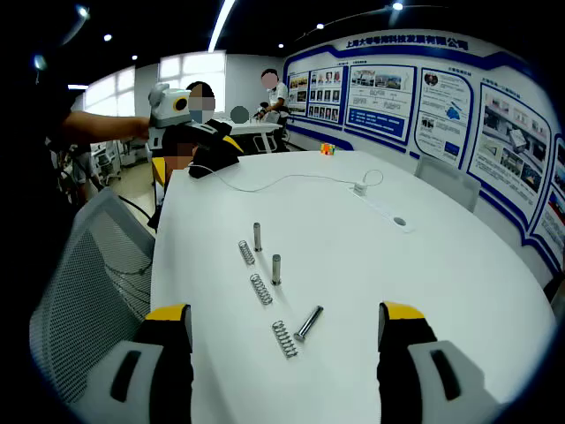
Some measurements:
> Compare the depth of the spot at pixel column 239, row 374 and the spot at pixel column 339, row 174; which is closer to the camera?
I'd say the spot at pixel column 239, row 374.
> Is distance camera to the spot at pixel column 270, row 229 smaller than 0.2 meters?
no
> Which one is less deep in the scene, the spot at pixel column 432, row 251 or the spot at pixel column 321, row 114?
Looks like the spot at pixel column 432, row 251.
